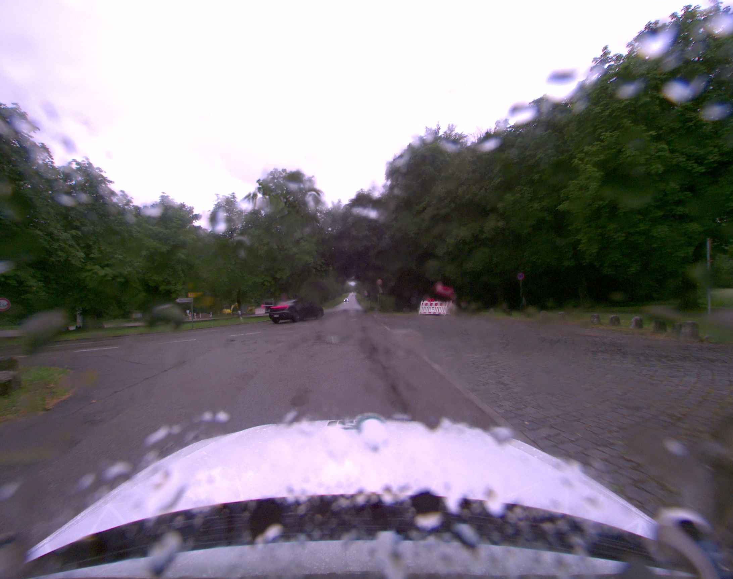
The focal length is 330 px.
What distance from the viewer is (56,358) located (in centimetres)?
1122

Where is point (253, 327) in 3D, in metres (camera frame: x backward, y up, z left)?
(-18.68, -2.22, 6.66)

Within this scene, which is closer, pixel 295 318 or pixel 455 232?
pixel 295 318

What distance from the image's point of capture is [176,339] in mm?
14619

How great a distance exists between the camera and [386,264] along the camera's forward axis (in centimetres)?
3576

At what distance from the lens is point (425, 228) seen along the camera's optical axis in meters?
33.7

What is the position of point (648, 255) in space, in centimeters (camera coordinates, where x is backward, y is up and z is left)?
(-2109, 205, -1732)

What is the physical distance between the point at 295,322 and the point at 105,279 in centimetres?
1584

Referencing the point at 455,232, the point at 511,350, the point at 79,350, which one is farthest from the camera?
the point at 455,232

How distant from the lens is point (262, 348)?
10.3 meters

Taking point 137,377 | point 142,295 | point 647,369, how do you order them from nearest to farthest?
point 647,369 → point 137,377 → point 142,295

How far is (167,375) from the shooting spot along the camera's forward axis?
7140 mm

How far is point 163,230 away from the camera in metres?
30.1

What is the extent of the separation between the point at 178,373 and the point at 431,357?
5.95m

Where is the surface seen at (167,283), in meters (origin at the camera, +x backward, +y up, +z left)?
(-32.29, 0.57, 20.44)

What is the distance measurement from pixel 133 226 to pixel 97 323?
10.1 m

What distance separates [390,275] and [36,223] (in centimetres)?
2866

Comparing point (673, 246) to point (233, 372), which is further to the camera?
point (673, 246)

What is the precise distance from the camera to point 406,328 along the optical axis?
15.3m

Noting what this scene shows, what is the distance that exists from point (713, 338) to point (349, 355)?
34.9ft

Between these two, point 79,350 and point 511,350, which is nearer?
point 511,350

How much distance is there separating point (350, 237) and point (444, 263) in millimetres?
9827

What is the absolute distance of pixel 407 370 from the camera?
6559 millimetres
